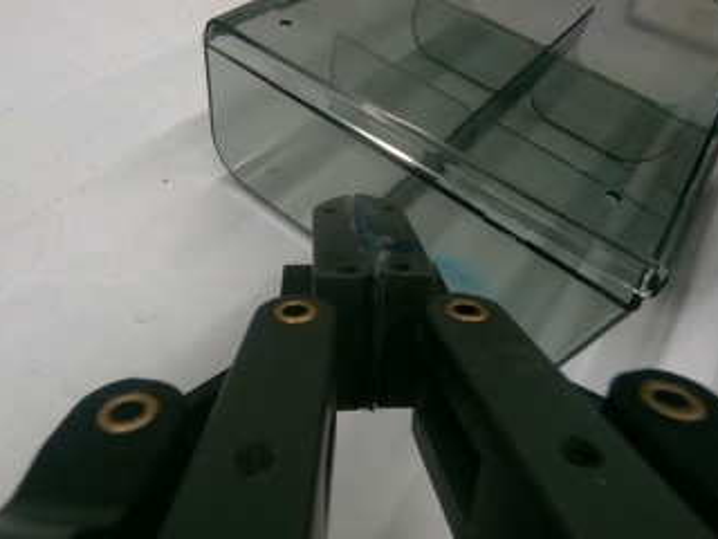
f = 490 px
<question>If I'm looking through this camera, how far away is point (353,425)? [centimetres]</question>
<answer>12.2 cm</answer>
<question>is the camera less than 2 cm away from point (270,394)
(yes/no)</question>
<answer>No</answer>
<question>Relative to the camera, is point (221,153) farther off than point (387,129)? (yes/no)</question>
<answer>Yes</answer>
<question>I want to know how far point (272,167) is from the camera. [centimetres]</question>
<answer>14.2 cm</answer>
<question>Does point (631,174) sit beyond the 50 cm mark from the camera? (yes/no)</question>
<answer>No</answer>
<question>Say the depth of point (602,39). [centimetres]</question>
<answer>27.3 cm</answer>
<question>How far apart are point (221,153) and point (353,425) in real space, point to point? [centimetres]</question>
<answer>9.2 cm</answer>
